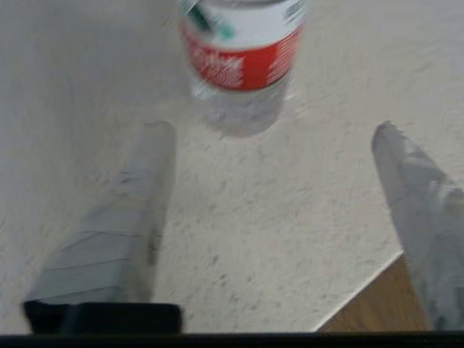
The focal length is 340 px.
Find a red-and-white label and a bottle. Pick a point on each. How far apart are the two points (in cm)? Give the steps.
Red-and-white label: at (239, 40), depth ≈ 14.6 cm
Bottle: at (239, 0), depth ≈ 12.9 cm
Difference in the image plane ≈ 0.9 cm
Depth difference = 14.6 − 12.9 = 1.7 cm
Total distance = √(difference in the image plane² + depth difference²) = √(0.9² + 1.7²) = 1.9 cm
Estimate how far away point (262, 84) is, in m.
0.18
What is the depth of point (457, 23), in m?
0.29
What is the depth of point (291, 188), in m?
0.22
